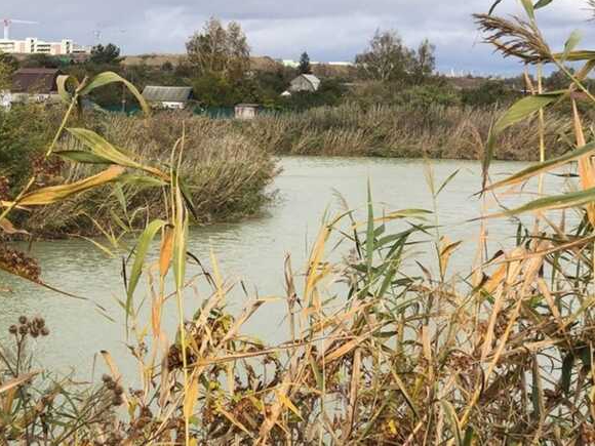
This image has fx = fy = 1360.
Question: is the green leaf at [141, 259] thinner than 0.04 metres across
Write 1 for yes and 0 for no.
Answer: 1

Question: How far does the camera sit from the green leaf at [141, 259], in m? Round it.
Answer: From the viewpoint of this photo, the green leaf at [141, 259] is 3.2 metres away.

